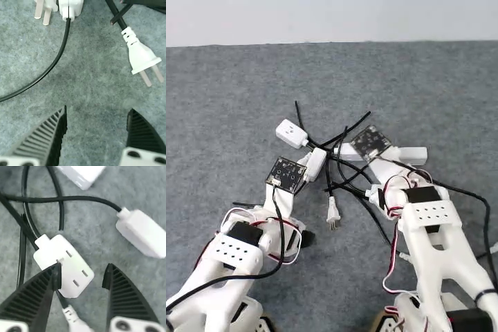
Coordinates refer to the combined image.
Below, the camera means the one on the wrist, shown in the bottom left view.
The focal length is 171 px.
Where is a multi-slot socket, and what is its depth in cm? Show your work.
Position in the image: (67, 260)
Endpoints: (40, 237), (83, 290)
Size in the image = sqrt((83 - 40)**2 + (290 - 237)**2) = 68 px
Real size ~ 5.9 cm
Distance from the camera = focal length * real size / size in the image = 171 * 5.9 / 68 = 14.8 cm
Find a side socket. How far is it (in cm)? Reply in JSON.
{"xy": [144, 232], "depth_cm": 16.1}
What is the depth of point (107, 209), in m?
0.18
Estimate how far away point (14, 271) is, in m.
0.16
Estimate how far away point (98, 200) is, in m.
0.18
